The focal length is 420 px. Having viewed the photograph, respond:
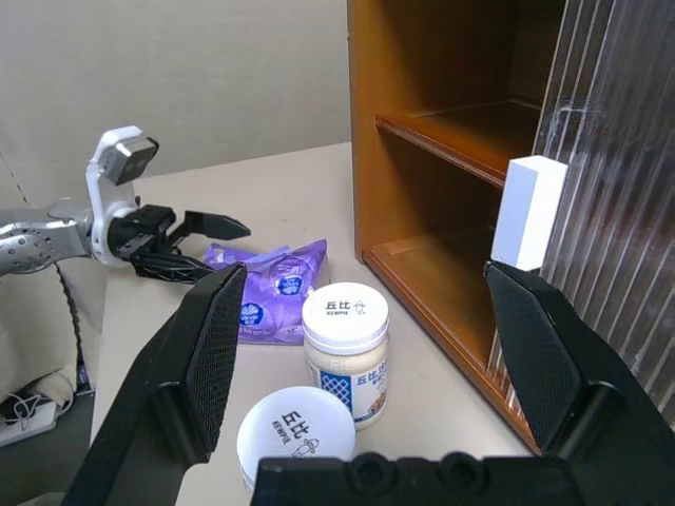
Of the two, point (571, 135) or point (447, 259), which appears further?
point (447, 259)

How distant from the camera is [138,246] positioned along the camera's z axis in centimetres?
37.7

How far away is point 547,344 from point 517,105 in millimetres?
323

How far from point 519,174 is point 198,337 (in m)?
0.155

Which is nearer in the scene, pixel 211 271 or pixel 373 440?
pixel 373 440

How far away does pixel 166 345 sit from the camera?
0.075m

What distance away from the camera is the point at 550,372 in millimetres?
78

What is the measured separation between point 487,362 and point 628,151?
0.547 feet

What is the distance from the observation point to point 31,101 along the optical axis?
0.808 meters

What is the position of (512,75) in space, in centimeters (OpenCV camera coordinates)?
(15.4, -15.2, 35.2)

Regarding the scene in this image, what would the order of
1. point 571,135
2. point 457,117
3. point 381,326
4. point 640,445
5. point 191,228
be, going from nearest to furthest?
point 640,445 < point 571,135 < point 381,326 < point 457,117 < point 191,228

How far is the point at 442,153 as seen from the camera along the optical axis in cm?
26.7

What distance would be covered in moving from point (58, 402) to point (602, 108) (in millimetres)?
1243

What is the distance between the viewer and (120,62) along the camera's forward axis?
0.813 m

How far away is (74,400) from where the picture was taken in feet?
3.468

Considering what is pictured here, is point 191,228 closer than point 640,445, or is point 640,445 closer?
point 640,445

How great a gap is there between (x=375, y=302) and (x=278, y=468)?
188mm

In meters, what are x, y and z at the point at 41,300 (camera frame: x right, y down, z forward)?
(-0.687, 0.114, 0.976)

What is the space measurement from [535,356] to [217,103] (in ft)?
3.047

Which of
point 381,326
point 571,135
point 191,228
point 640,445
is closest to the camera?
point 640,445

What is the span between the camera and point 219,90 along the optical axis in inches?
34.83

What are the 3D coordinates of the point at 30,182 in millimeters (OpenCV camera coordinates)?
(-645, -150, 879)

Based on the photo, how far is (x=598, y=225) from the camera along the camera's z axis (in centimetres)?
16.9
